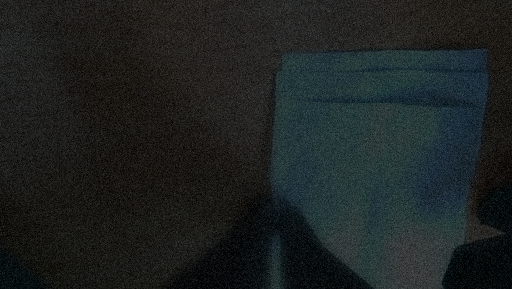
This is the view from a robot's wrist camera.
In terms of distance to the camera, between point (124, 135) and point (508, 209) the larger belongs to point (508, 209).
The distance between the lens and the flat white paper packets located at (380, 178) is 15.2 centimetres.
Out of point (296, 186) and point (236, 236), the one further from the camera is point (296, 186).
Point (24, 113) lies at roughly 12.6 centimetres from the camera.
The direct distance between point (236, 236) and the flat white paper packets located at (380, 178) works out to 6.0 centimetres.
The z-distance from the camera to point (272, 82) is 13.8 centimetres.
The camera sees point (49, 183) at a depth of 13.3 centimetres.
